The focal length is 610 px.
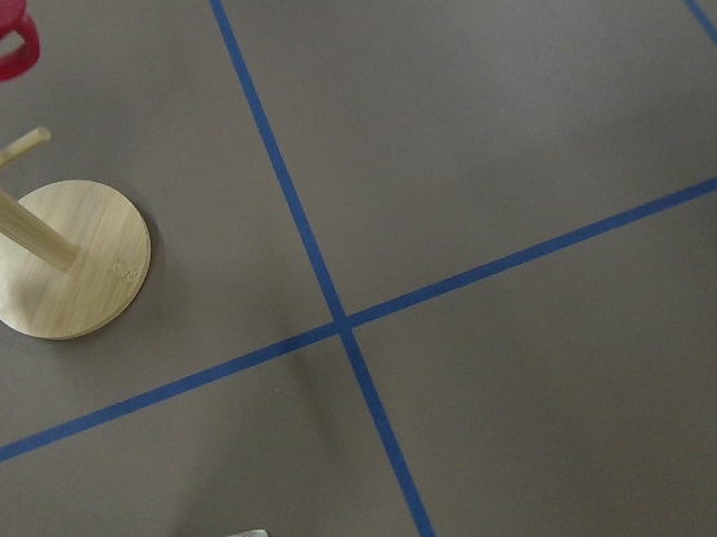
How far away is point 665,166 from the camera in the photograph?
0.491m

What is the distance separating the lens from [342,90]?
1.699 ft

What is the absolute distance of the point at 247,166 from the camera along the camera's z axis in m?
0.496

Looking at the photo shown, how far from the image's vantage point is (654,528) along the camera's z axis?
1.337 feet

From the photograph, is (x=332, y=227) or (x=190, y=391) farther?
(x=332, y=227)

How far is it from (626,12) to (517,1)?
96mm

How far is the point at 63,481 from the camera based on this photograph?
42.1 cm

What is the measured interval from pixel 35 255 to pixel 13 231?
4.7cm

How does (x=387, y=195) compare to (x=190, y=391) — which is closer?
(x=190, y=391)

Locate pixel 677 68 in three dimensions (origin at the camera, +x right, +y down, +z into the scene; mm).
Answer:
(273, -172, 521)

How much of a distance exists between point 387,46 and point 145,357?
1.081 feet

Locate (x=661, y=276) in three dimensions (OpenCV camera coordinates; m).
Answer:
(0.229, 0.006, 0.462)

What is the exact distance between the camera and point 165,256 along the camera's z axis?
18.58 inches

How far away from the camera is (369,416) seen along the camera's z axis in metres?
0.433

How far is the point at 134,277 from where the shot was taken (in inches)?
17.90

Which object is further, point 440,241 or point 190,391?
point 440,241

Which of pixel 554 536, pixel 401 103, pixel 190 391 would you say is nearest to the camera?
pixel 554 536

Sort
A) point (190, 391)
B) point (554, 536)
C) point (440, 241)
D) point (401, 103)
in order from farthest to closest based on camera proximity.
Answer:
point (401, 103) → point (440, 241) → point (190, 391) → point (554, 536)

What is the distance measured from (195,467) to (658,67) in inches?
19.45

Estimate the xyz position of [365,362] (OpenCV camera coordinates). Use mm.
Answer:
(5, 68, 445)

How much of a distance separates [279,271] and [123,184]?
15.0 cm

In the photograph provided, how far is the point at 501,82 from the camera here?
0.518m

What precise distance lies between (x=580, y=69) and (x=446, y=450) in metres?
0.338
